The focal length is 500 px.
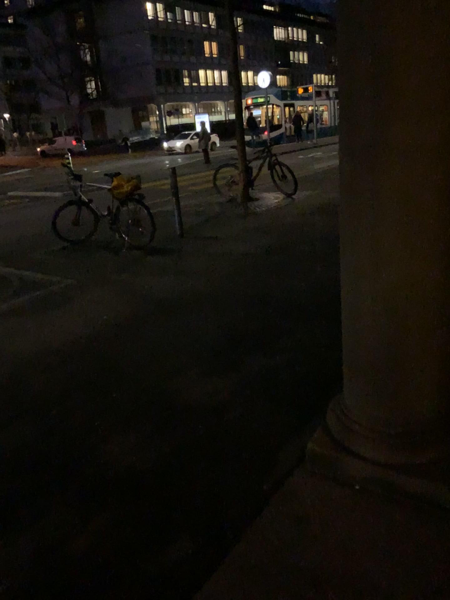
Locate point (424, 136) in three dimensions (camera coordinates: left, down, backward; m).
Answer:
(-0.62, -0.49, -1.56)

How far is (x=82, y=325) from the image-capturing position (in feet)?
13.2

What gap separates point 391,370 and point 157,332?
85.8 inches

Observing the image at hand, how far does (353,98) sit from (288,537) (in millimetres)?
1504

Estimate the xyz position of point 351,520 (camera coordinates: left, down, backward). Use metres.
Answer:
(-0.46, 0.82, -1.80)

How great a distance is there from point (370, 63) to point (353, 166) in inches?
12.5

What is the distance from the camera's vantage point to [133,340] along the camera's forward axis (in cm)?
365

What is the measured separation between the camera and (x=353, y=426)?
1989 mm

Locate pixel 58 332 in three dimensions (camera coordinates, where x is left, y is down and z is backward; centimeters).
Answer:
(129, 31, -392)

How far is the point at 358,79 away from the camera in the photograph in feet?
5.15

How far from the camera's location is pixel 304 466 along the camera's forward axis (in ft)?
6.89

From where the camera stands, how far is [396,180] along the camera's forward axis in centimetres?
161

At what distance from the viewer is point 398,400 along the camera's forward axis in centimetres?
188

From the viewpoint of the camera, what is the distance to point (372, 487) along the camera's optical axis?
6.28ft

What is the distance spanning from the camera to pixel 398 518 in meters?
1.79

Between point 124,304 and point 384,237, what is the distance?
3.06 m
